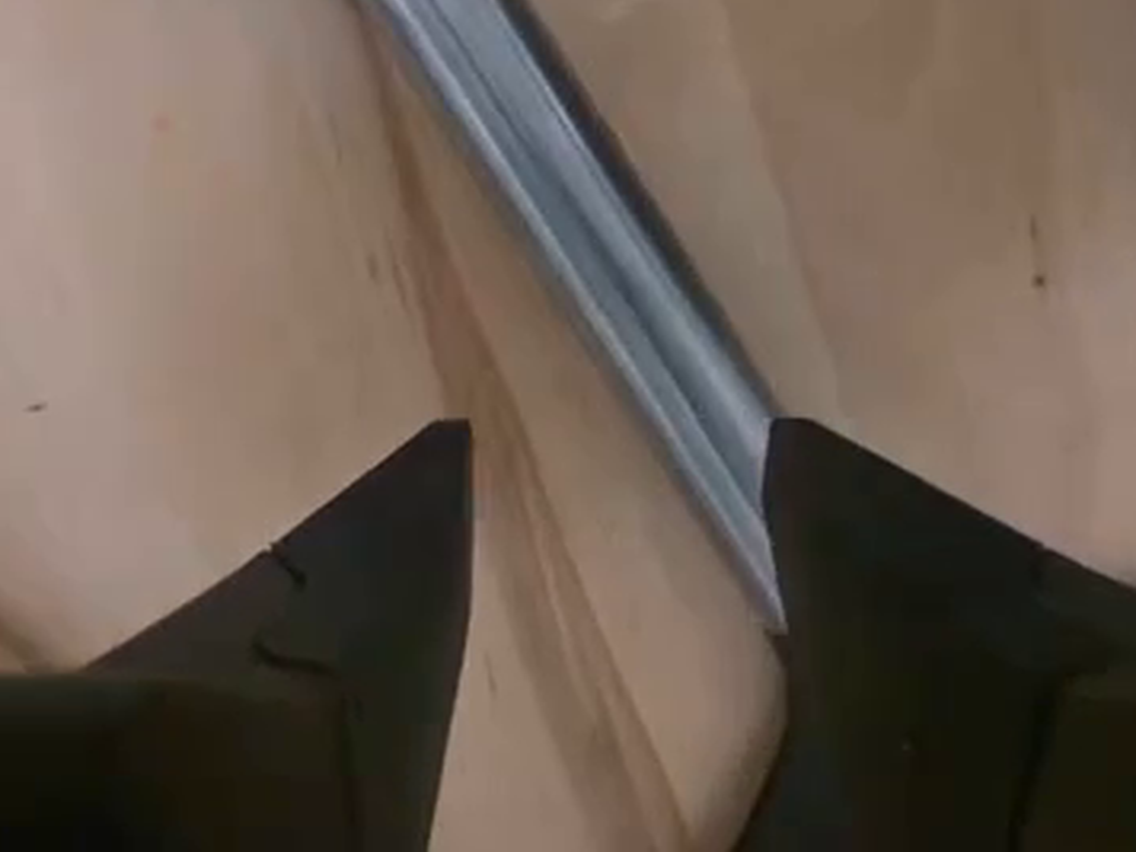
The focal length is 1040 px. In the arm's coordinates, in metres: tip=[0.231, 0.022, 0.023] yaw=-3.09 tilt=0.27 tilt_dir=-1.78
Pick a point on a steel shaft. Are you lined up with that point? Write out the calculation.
Steel shaft: pixel (563, 212)
Spot straight below the gripper: (598, 397)
Error right in the picture ≈ -0.006 m
Error up in the picture ≈ 0.025 m
Picture right, in the arm's axes = (cos(yaw), sin(yaw)) = (cos(-3.09), sin(-3.09)) = (-0.999, -0.052)
Picture up, in the arm's axes = (-sin(yaw), cos(yaw)) = (0.052, -0.999)
Move = error right · picture right + error up · picture up = -0.006 · (-0.999, -0.052) + 0.025 · (0.052, -0.999) = (0.007, -0.025) m
Goal = tip + move = (0.231, 0.022) + (0.007, -0.025) = (0.238, -0.003) m
Length of the move = √(0.007² + (-0.025)²) = 0.026 m
Lined up (within 0.02 m)? 0.026 ≥ 0.02, so no
